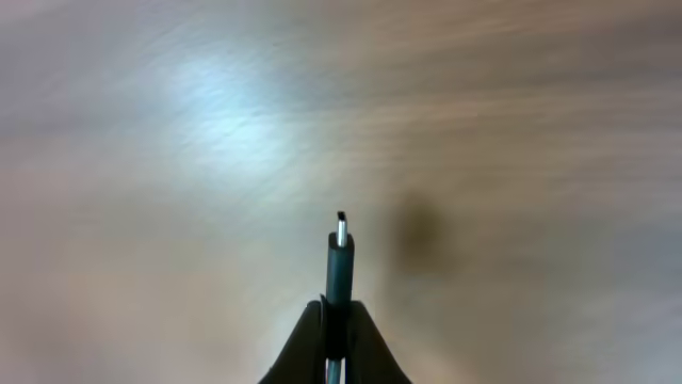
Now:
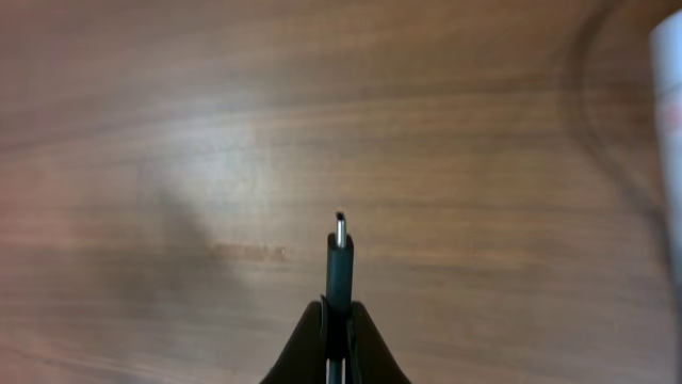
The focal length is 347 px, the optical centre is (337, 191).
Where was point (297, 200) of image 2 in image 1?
[118, 338]
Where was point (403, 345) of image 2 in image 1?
out of view
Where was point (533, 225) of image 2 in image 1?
out of view
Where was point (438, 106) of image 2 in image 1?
[400, 128]
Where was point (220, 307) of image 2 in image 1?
out of view
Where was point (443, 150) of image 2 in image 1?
[422, 268]
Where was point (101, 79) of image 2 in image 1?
out of view
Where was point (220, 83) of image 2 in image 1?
out of view
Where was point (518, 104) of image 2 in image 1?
out of view
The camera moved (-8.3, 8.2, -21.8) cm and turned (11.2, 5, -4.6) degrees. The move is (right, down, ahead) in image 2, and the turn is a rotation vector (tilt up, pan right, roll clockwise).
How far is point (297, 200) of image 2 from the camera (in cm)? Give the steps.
Same point in image 1: (118, 338)
Lens distortion: small
Without the rotation = (118, 338) rotated by (-11.2, -5, 4.6) degrees = (28, 417)
Shift in x = 28 - 297 = -269 px
Pixels from centre = 28 - 337 = -309 px
Depth = (focal length × move right - pixels from centre × move ahead) / shift = (347 × (-8.3) - (-309) × (-21.8)) / (-269) = (-2880.1 - 6736.2) / (-269) = -9616.3 / (-269) = 35.7 cm
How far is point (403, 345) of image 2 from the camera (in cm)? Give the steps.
Same point in image 1: out of view, so can't triangulate
Estimated depth ≈ 32.5 cm
